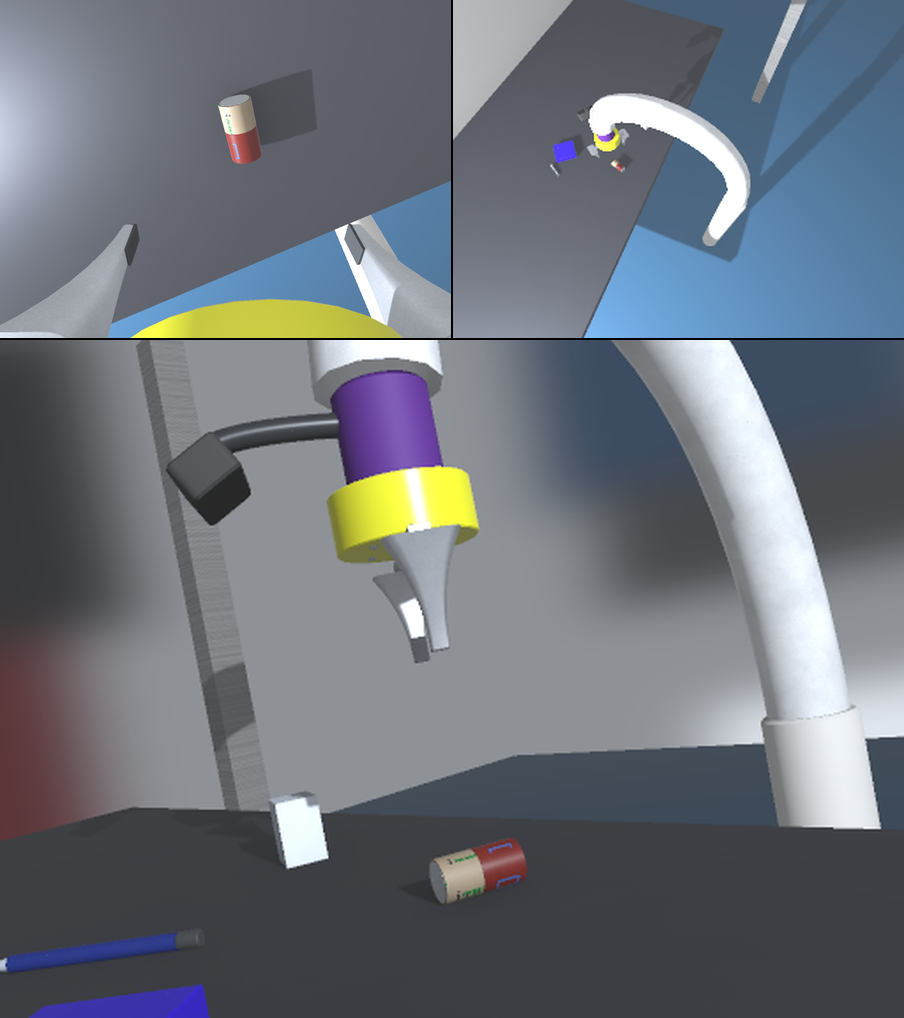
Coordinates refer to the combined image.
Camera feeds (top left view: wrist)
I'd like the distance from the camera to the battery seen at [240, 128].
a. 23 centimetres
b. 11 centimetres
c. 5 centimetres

a

